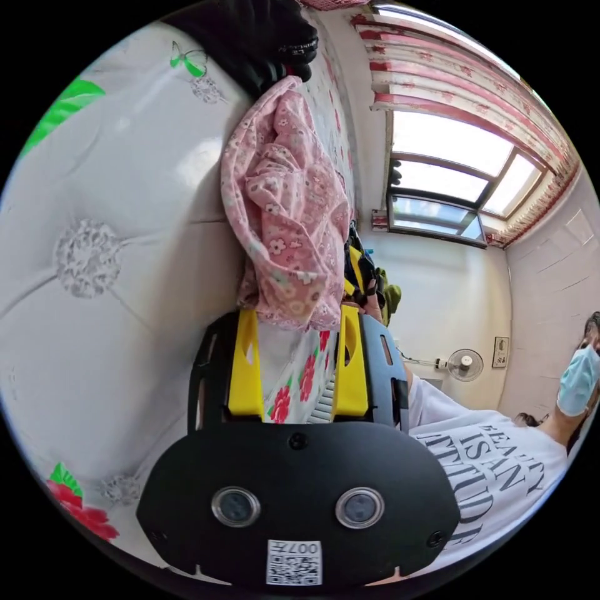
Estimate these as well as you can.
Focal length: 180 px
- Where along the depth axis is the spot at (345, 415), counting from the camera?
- 6.2 cm
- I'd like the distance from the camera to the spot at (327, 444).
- 4.5 cm
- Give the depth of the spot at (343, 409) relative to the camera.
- 6.3 cm
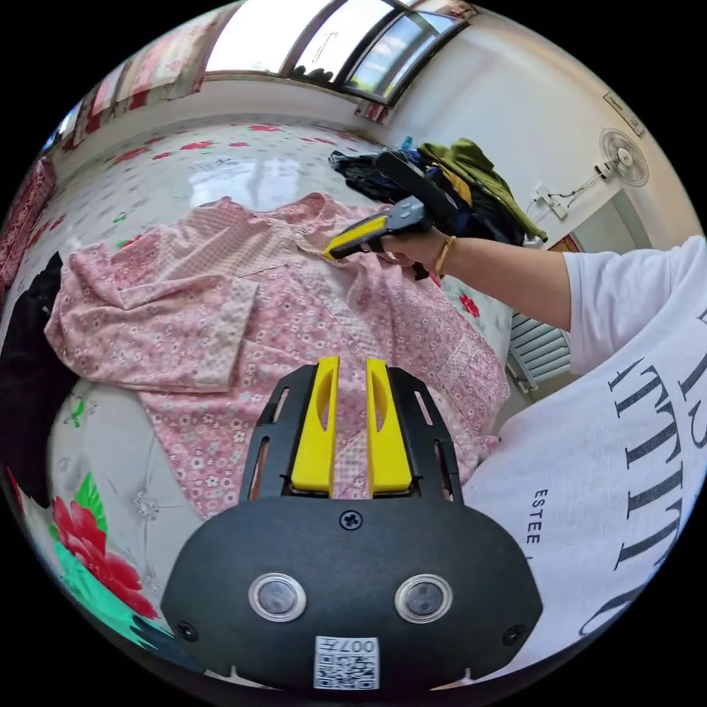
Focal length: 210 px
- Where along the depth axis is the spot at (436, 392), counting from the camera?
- 37.0 cm
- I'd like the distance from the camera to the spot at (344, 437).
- 29.1 cm
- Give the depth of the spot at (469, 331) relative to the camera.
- 51.4 cm
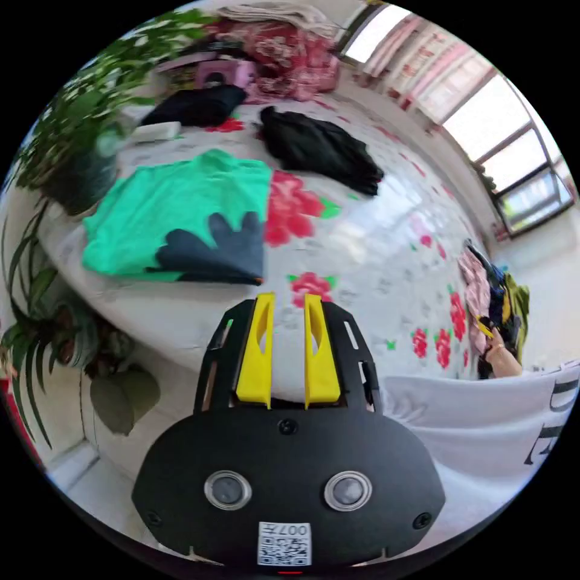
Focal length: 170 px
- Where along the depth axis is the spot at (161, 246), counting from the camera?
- 25.6 cm
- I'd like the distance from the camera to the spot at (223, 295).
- 34.1 cm
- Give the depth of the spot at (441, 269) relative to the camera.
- 58.9 cm
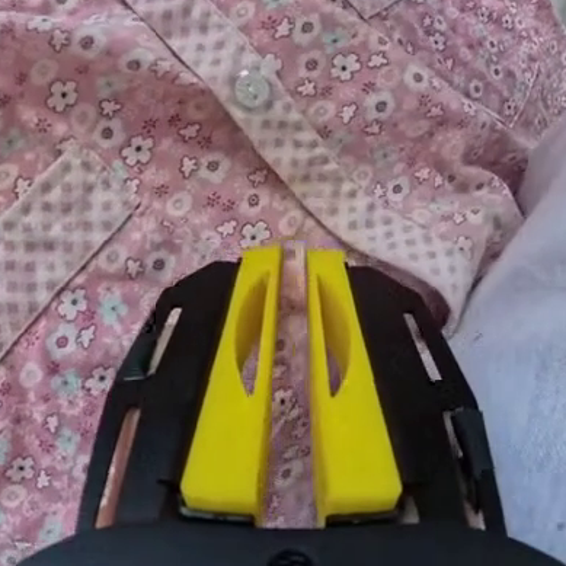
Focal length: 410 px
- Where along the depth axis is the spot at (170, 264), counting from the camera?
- 20.3 cm
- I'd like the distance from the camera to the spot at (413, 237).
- 22.7 cm
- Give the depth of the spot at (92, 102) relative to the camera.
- 18.2 cm
